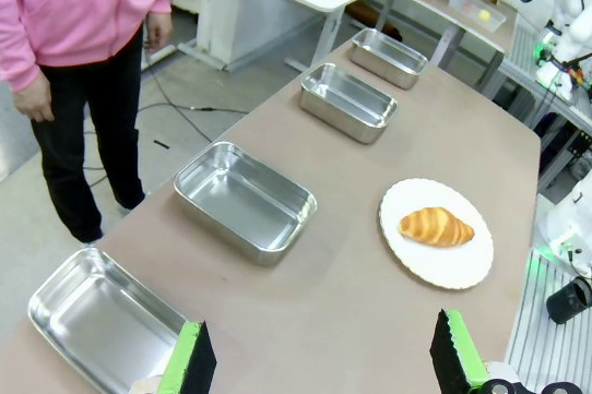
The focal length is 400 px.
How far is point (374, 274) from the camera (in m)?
0.58
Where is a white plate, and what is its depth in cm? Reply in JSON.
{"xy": [451, 267], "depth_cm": 61.3}
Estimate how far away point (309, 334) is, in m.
0.51
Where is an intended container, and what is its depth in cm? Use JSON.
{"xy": [257, 210], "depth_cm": 58.8}
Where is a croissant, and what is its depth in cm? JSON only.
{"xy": [431, 226], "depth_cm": 61.1}
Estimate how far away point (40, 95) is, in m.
0.69
